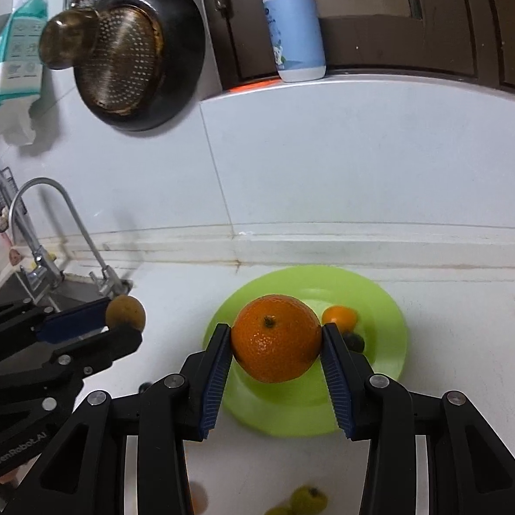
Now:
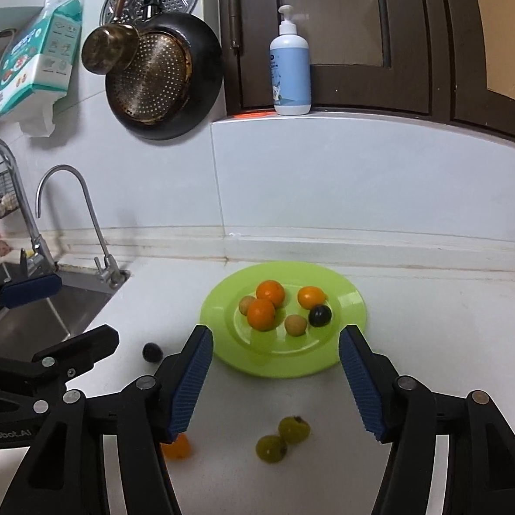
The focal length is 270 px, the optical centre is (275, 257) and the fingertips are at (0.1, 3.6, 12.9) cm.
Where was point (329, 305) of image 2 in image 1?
[361, 331]
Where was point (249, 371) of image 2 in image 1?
[260, 427]
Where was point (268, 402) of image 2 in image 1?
[282, 461]
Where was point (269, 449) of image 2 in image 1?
out of view
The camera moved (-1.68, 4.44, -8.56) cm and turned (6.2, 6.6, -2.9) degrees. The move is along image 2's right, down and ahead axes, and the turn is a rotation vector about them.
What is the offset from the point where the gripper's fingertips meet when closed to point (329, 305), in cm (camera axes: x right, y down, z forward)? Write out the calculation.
Same point in image 1: (361, 331)
Lens distortion: small
With the camera's turn undone = (361, 331) rotated by (-6.2, -6.6, 2.9) degrees = (326, 364)
Shift in y = 364 - 305 = 59 px
Pixels from centre = 364 - 257 = 107 px
Depth = (focal length × move down - pixels from centre × move ahead) / shift = (270 × 4.44 - 107 × (-8.56)) / 59 = (1198.8 - (-915.92)) / 59 = 2114.72 / 59 = 35.8 cm
Right of the camera ≈ 7.3 cm
Down from the camera ≈ 6.5 cm
Offset = (right, down, depth) - fingertips = (7.3, 6.5, 35.8) - (0.1, 3.6, 12.9) = (7.2, 2.9, 22.9) cm
Between the fingers? no
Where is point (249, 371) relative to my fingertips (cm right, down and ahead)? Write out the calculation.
Same point in image 1: (260, 427)
Lens distortion: too large to triangulate
Estimated depth ≈ 27.0 cm
Right of the camera ≈ -2.8 cm
Down from the camera ≈ 12.2 cm
Offset = (right, down, depth) - fingertips = (-2.8, 12.2, 27.0) - (0.1, 3.6, 12.9) = (-2.9, 8.6, 14.1) cm
Between the fingers? no
